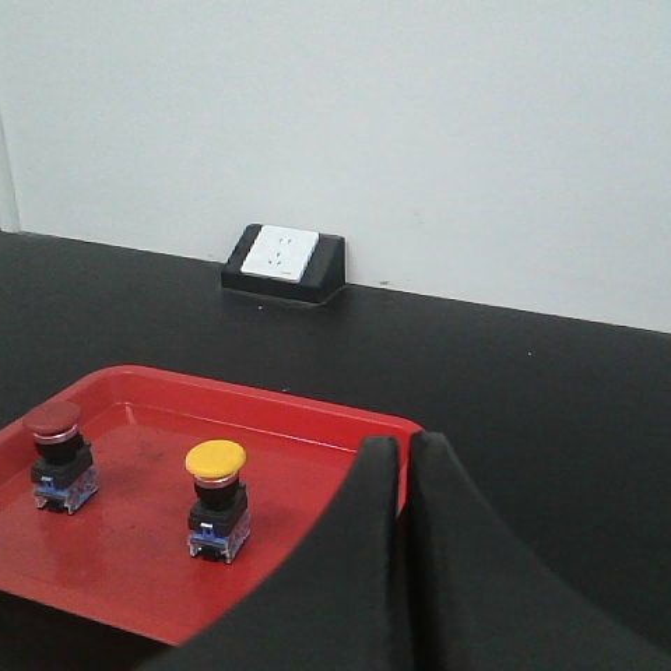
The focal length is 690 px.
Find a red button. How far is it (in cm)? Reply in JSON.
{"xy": [53, 418], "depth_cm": 49.2}
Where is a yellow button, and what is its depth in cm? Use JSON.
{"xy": [211, 460], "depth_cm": 45.6}
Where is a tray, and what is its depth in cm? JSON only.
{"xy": [112, 562], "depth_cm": 47.0}
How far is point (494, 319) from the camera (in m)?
0.883
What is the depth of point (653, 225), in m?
0.830
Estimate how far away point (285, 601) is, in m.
0.070
